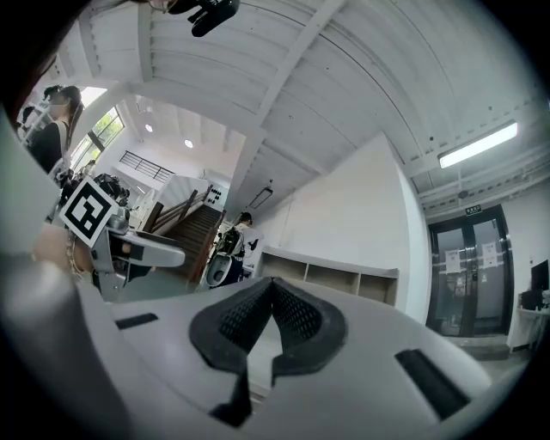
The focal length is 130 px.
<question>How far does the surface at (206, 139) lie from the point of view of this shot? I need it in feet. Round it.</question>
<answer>9</answer>
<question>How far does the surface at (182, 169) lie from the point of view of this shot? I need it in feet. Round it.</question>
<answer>14</answer>
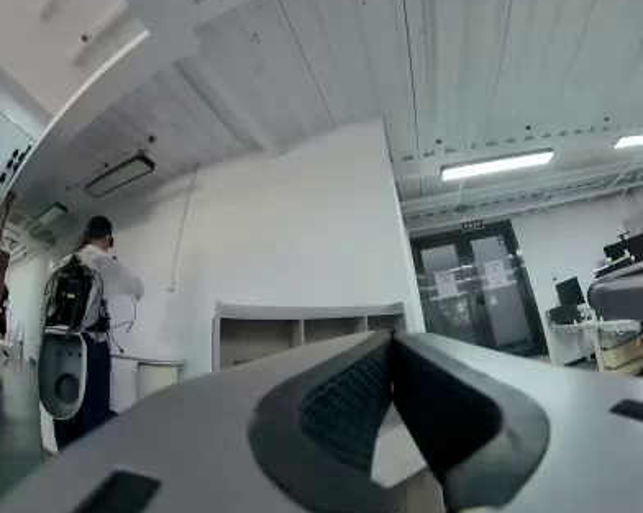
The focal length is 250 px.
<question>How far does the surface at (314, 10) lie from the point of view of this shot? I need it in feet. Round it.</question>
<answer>4</answer>
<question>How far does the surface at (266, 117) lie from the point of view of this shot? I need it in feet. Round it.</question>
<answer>6</answer>
